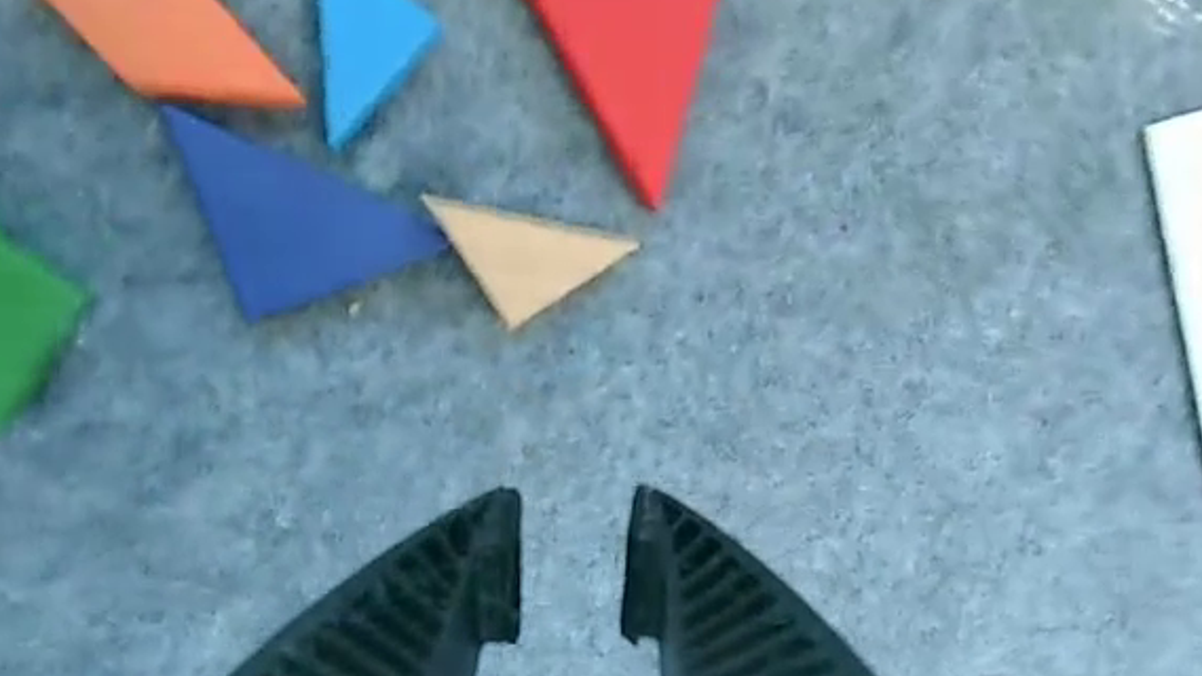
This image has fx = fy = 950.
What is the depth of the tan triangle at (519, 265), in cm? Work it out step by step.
Actual size ~ 2.4 cm
Edge pixels: (507, 326), (530, 216)
Size in pixels = sqrt((530 - 507)**2 + (326 - 216)**2) = 112 px
Depth = focal length * actual size / size in pixels = 950 * 2.4 / 112 = 20.4 cm
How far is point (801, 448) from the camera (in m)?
0.223
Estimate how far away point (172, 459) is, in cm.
20.8
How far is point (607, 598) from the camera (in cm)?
22.0
